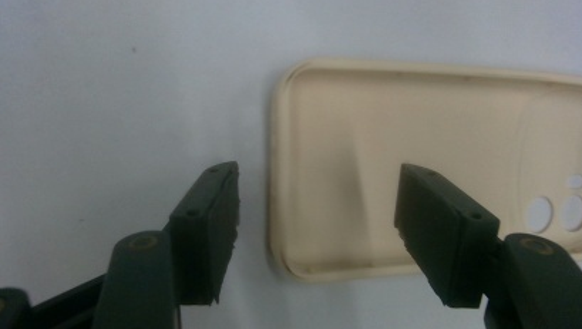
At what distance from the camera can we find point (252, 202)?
11.5cm

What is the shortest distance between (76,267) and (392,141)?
12.4 cm

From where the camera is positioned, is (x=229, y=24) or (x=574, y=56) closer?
(x=229, y=24)

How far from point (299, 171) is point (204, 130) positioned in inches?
1.49

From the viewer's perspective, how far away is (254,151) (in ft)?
0.370

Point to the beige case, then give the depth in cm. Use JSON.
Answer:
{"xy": [441, 124], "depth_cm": 12.8}

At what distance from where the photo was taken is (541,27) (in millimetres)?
133

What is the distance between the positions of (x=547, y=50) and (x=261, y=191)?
5.46 inches

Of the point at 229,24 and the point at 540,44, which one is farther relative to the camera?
the point at 540,44

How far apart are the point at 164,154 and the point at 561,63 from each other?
0.172 meters

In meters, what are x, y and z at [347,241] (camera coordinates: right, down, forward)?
(0.023, 0.031, 0.125)

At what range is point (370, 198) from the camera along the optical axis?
125 mm

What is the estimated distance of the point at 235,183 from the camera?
91 millimetres

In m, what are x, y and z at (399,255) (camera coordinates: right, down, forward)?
(0.046, 0.039, 0.131)

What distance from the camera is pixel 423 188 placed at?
0.272 ft

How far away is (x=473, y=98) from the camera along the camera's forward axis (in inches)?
5.12

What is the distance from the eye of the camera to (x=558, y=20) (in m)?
0.135

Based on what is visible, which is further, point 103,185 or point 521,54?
point 521,54
